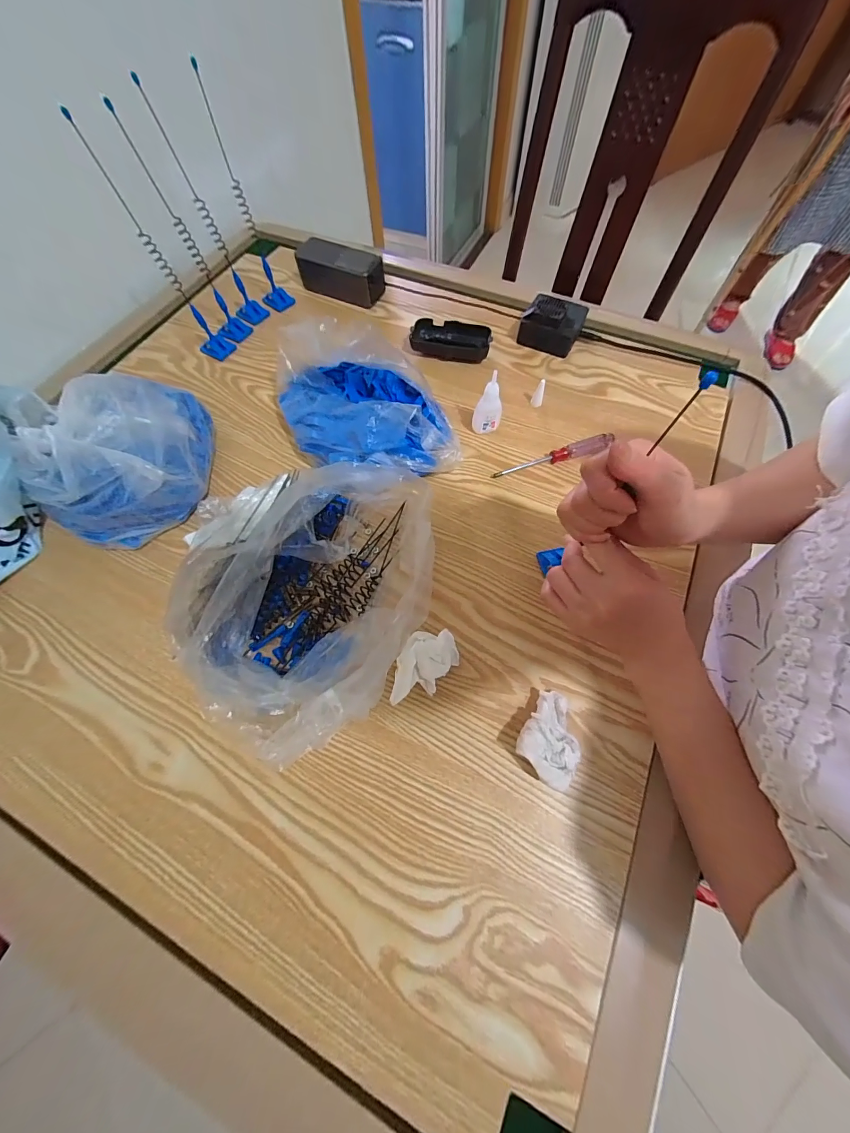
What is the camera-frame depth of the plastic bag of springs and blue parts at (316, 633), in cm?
33.9
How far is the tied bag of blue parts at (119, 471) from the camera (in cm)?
39.1
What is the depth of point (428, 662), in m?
0.317
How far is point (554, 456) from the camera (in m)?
0.430
